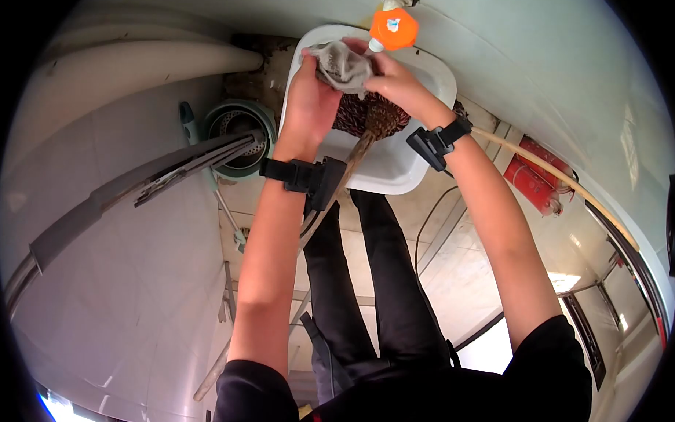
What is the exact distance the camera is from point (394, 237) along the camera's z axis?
543 mm

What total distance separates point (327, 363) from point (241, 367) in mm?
308

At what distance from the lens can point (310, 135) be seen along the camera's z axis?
0.245m

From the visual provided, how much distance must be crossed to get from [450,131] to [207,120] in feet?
2.025

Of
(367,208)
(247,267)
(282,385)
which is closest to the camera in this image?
(282,385)

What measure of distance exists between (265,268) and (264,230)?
0.043 meters

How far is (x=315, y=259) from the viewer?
61.5cm

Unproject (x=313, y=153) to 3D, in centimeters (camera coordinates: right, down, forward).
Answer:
(-2.9, -6.9, 26.4)

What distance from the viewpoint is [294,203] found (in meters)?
0.257

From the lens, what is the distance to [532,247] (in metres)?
0.194

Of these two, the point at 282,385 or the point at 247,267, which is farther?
the point at 247,267

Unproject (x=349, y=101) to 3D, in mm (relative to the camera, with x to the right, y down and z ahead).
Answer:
(29, -264, 496)

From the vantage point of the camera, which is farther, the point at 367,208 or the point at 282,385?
the point at 367,208

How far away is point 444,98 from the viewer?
1.337ft

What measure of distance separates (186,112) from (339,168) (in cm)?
45.8

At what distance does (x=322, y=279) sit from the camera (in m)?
0.560

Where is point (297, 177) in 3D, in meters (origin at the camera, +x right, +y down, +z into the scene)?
(-0.044, -0.037, 0.244)

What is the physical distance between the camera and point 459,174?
259mm

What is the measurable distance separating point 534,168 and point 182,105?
1.283 meters

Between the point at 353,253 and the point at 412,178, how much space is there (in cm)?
71.6

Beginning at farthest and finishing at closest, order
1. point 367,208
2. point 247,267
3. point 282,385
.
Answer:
point 367,208 > point 247,267 > point 282,385

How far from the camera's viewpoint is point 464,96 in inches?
28.40
